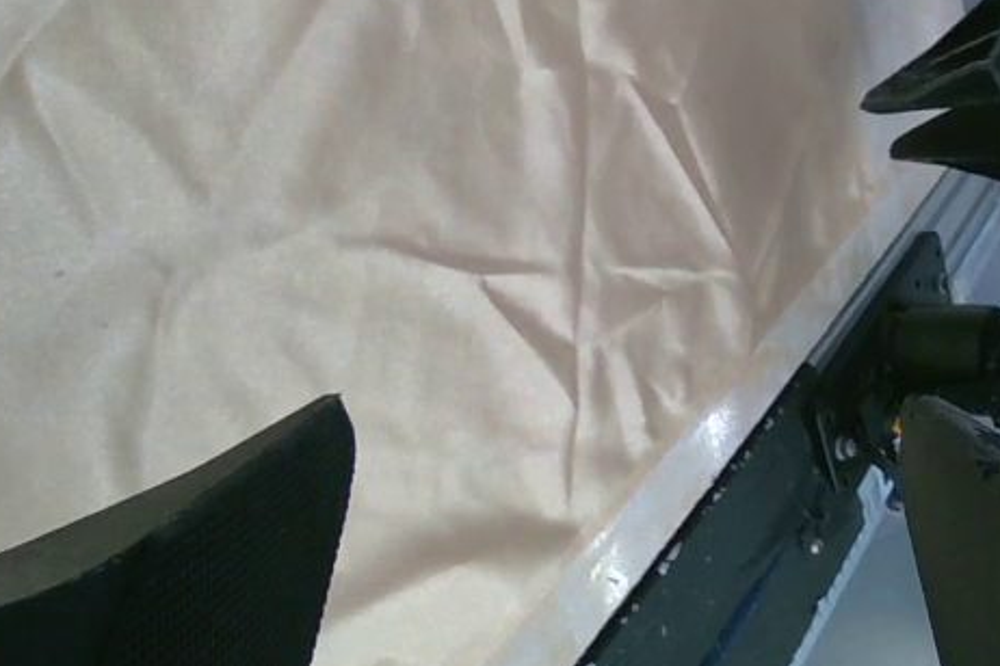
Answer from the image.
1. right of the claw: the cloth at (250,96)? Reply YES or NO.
NO
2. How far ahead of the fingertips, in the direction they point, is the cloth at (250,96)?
The cloth at (250,96): 0.110 m.
